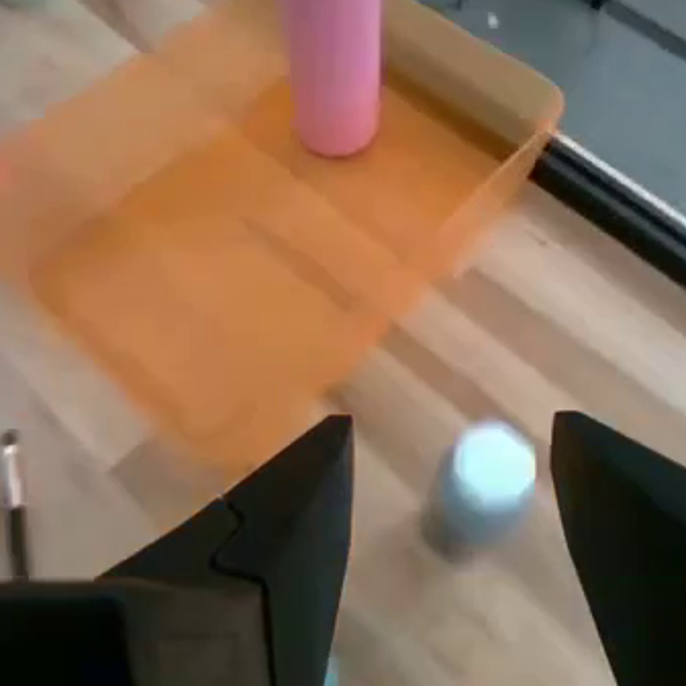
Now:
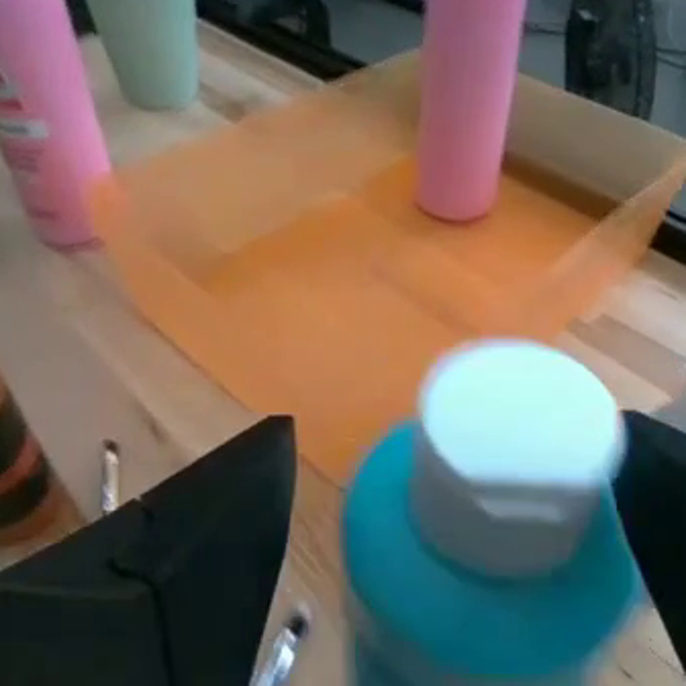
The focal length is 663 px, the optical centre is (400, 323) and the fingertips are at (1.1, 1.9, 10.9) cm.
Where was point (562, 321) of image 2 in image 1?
[431, 279]
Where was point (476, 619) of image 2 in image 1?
out of view
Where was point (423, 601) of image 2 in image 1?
out of view
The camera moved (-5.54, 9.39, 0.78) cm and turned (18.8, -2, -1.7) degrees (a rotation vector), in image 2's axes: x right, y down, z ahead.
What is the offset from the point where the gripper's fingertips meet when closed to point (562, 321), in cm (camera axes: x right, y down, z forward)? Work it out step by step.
Same point in image 1: (431, 279)
Lens distortion: small
Without the rotation = (431, 279) rotated by (-18.8, 2, 1.7) degrees = (454, 502)
Parallax in y = 502 - 321 = 181 px
Pixels from centre = 502 - 323 = 179 px
Depth = (focal length * move down - pixels from centre * move ahead) / parallax = (663 * 9.39 - 179 * 0.78) / 181 = (6225.57 - 139.62) / 181 = 6085.95 / 181 = 33.6 cm
Right of the camera = (x - centre x) * depth / focal length = (562 - 400) * 33.6 / 663 = 8.2 cm
Down from the camera = (y - centre y) * depth / focal length = (321 - 323) * 33.6 / 663 = -0.1 cm
Offset = (right, down, depth) - fingertips = (8.2, -0.1, 33.6) - (1.1, 1.9, 10.9) = (7.1, -2.0, 22.7) cm
Between the fingers? no
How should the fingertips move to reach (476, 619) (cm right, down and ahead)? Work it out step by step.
Same point in image 1: out of view, so can't triangulate
Depth ≈ 9.2 cm
Right of the camera = (x - centre x) * depth / focal length = (476 - 400) * 9.2 / 663 = 1.1 cm
Down from the camera = (y - centre y) * depth / focal length = (619 - 323) * 9.2 / 663 = 4.1 cm
Offset = (right, down, depth) - fingertips = (1.1, 4.1, 9.2) - (1.1, 1.9, 10.9) = (0.0, 2.2, -1.7) cm
Between the fingers? maybe
